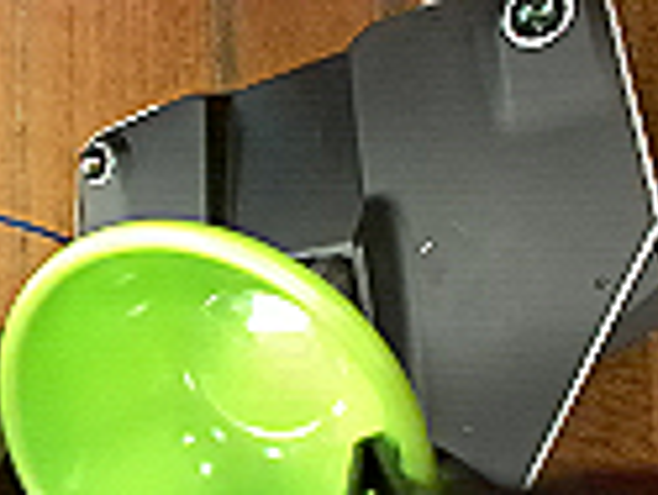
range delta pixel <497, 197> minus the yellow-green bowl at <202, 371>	249 mm
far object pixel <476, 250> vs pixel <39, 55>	Pixel <39, 55>
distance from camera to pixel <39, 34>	1135 mm
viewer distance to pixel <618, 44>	376 mm
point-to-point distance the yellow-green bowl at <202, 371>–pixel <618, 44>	402 mm
